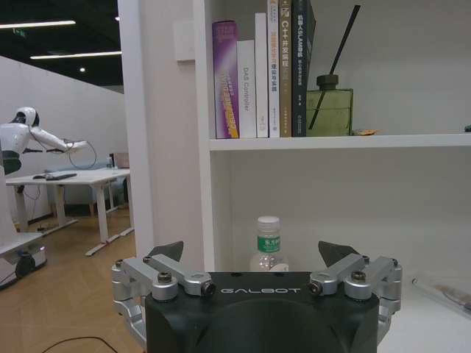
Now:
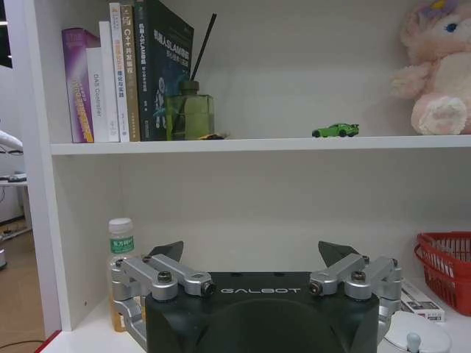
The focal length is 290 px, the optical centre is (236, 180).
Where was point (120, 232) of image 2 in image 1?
[268, 231]
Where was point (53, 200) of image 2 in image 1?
[208, 197]
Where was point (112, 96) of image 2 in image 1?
[263, 90]
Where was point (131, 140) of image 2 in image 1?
[282, 135]
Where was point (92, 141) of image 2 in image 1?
[237, 137]
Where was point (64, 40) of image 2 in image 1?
[214, 33]
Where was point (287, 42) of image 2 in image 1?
[414, 35]
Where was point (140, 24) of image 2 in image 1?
[299, 16]
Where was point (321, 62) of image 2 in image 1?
[449, 56]
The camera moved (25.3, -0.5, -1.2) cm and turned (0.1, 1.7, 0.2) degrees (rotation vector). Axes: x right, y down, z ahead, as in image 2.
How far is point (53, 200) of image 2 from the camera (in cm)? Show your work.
Same point in image 1: (208, 197)
Lens distortion: small
With the camera's turn undone = (208, 197) rotated by (-0.1, -1.7, -0.2) degrees = (199, 198)
Shift in x = 199 - 53 = 146 px
Pixels from centre = 199 - 236 = -37 px
Depth = (focal length * move right - pixels from centre * move ahead) / shift = (290 * 25.3 - (-37) * (-1.2)) / 146 = (7337 - 44.4) / 146 = 7292.6 / 146 = 49.9 cm
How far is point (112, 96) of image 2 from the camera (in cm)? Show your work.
Same point in image 1: (263, 90)
Lens distortion: small
With the camera's turn undone = (263, 90) rotated by (-0.1, -1.7, -0.2) degrees = (254, 91)
Shift in x = 254 - 112 = 142 px
Pixels from centre = 254 - 236 = 18 px
Depth = (focal length * move right - pixels from centre * move ahead) / shift = (290 * 25.3 - 18 * (-1.2)) / 142 = (7337 - (-21.6)) / 142 = 7358.6 / 142 = 51.8 cm
